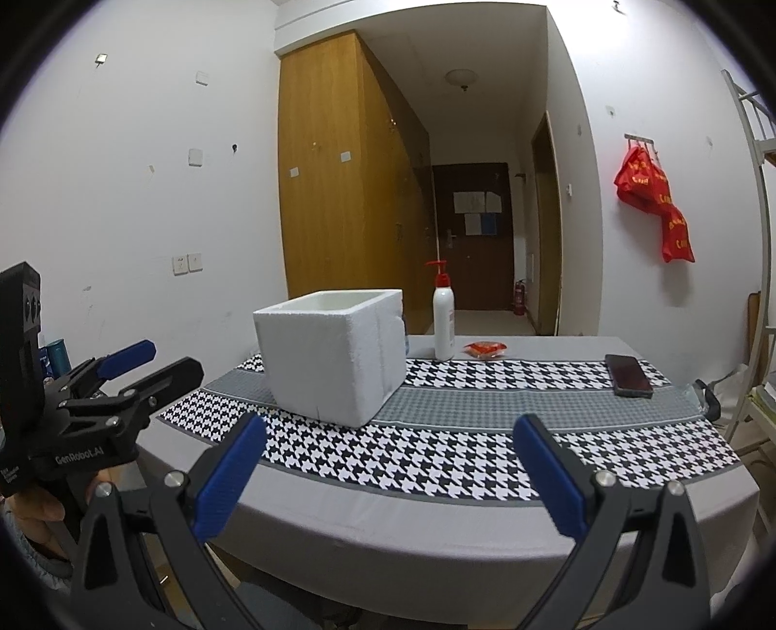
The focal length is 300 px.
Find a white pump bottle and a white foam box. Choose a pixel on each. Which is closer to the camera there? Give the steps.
White pump bottle: pixel (444, 322), depth ≈ 57.2 cm
White foam box: pixel (335, 354), depth ≈ 36.3 cm
Depths: 36.3 < 57.2
Closer to the camera: white foam box
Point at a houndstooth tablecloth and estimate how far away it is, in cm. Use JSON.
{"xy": [437, 461], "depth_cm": 31.5}
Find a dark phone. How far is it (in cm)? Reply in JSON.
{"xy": [627, 374], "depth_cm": 40.4}
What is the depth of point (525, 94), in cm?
203.2
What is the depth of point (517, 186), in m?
3.36
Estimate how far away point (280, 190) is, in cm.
167.8
